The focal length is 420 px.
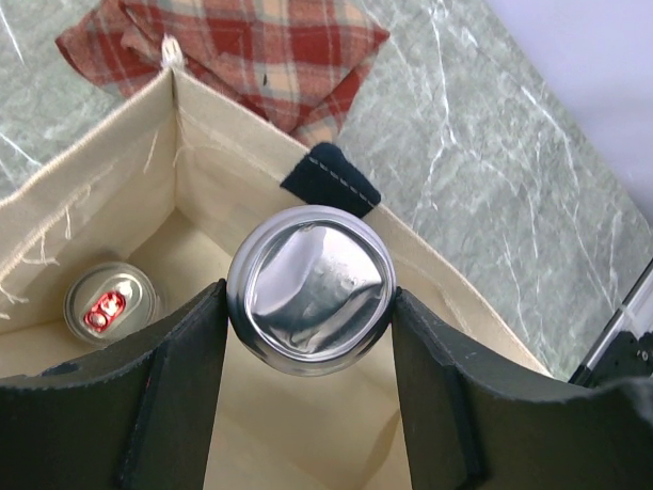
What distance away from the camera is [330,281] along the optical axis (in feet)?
0.431

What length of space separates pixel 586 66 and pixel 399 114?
0.887 ft

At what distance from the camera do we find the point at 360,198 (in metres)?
0.177

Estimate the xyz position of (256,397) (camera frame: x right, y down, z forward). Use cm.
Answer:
(-6.6, 14.5, 39.6)

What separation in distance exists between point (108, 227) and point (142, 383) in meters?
0.181

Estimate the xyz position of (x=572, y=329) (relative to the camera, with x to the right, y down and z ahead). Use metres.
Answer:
(0.315, 0.108, 0.528)

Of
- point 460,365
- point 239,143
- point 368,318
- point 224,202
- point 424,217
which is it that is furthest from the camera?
point 424,217

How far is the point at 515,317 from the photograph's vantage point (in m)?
0.503

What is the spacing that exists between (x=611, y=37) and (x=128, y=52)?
1.788 feet

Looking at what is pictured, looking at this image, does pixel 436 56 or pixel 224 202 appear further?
pixel 436 56

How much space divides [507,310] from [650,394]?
51.1cm

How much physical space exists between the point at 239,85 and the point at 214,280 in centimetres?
18.3

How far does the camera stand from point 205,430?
0.369 ft

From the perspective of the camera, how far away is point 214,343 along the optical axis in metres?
0.120

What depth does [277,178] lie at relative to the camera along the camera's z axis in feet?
0.618

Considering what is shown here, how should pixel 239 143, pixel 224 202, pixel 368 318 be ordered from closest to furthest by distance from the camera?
1. pixel 368 318
2. pixel 239 143
3. pixel 224 202

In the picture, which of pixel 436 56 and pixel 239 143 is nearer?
pixel 239 143

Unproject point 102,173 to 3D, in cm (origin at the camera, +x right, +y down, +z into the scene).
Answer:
(-8.9, -2.8, 16.6)

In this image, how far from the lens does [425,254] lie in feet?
0.617

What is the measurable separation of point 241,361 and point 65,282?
0.635 feet

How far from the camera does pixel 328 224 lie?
0.446ft

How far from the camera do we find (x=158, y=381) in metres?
0.081

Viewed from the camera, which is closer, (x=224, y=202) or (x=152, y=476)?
(x=152, y=476)
